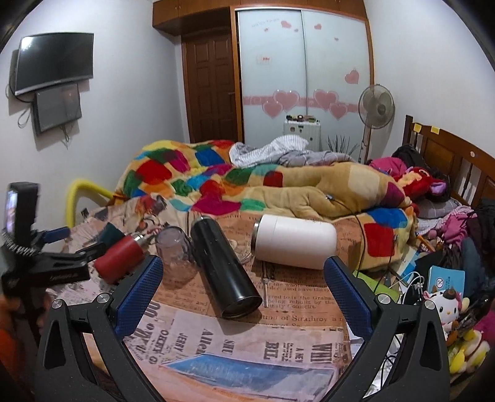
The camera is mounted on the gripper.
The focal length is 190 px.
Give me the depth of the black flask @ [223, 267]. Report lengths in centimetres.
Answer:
27.2 centimetres from the camera.
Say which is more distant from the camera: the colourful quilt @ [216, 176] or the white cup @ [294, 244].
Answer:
I think the colourful quilt.
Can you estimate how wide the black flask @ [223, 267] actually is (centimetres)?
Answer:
Maybe 6.1 centimetres.
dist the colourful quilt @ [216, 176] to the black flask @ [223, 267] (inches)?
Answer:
~24.3 inches
